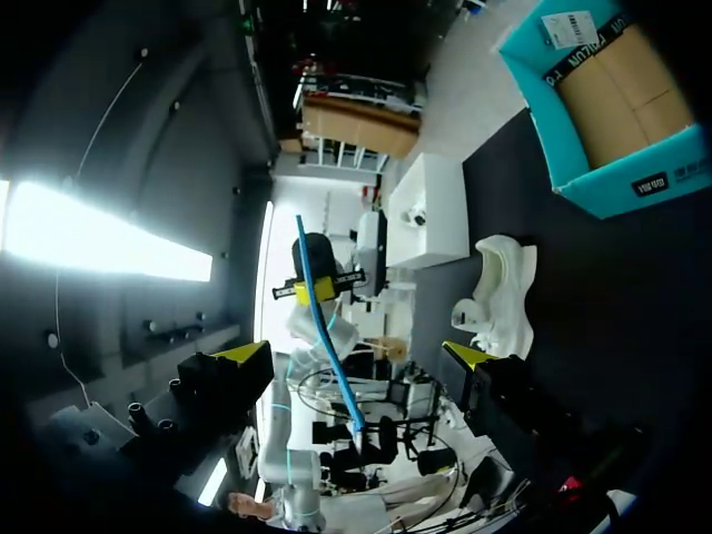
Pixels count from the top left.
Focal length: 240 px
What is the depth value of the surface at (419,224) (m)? 0.85
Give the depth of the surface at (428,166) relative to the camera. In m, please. 0.62
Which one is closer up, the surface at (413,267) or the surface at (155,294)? surface at (413,267)
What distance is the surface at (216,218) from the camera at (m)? 3.88
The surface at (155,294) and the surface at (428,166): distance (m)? 3.26
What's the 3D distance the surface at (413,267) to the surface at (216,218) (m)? 4.23
